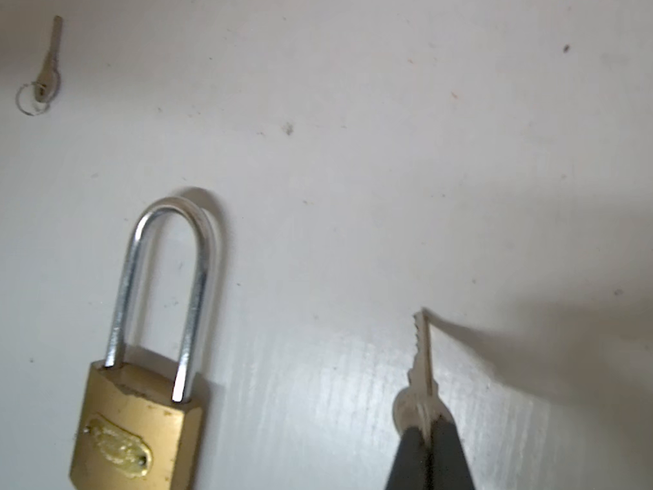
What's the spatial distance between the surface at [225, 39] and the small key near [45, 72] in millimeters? About 124 millimeters.
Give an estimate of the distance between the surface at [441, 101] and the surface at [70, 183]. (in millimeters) About 195 millimeters, straight-line.
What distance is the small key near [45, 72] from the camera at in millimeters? About 261 millimeters from the camera.
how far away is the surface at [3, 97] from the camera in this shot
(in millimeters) 285 millimeters, roughly.
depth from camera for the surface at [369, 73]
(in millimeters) The surface at [369, 73] sits about 151 millimeters away.
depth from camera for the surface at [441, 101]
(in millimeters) The surface at [441, 101] sits about 135 millimeters away.
